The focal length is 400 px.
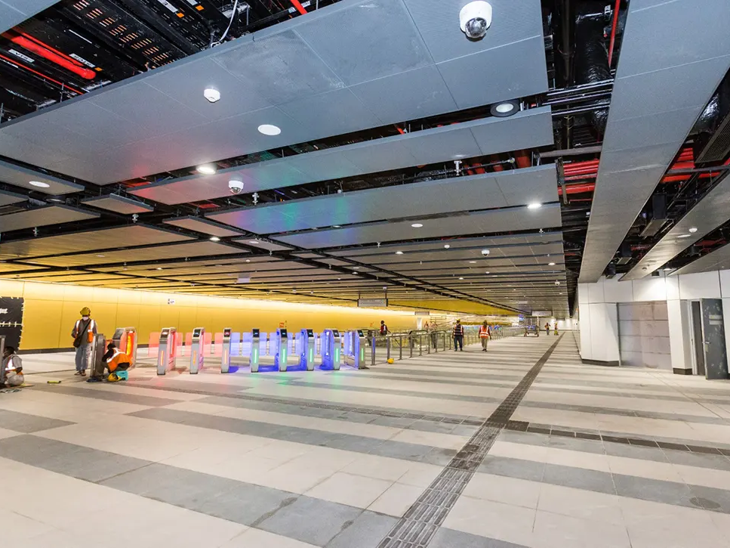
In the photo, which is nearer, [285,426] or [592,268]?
[285,426]

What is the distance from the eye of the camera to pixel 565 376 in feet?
40.7

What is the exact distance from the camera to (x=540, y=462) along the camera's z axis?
450 cm

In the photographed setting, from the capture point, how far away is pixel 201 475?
4.09 m

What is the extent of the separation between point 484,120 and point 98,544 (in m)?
4.96

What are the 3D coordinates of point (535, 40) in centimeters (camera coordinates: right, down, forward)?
(129, -177, 302)

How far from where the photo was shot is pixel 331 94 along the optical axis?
150 inches

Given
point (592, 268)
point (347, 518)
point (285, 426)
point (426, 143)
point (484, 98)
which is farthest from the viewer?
point (592, 268)

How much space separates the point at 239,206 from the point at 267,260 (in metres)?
6.61

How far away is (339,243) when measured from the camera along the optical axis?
37.7 feet

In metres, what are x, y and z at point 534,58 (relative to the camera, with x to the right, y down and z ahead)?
(1.38, -1.76, 3.25)

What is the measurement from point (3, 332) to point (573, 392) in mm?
16824

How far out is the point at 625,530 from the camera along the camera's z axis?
3.01 m

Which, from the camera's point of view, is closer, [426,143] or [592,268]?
[426,143]

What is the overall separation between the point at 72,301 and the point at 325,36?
2552cm

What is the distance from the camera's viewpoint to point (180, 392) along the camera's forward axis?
353 inches

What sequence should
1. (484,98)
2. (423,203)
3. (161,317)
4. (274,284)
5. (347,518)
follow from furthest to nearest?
(161,317), (274,284), (423,203), (484,98), (347,518)

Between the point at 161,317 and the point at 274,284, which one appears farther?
the point at 161,317

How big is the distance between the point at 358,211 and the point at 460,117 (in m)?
3.67

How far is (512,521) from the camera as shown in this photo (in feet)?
10.4

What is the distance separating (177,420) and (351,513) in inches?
165

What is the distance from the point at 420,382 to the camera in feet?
34.7

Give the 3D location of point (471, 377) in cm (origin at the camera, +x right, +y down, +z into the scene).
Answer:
(309, 300, 1159)
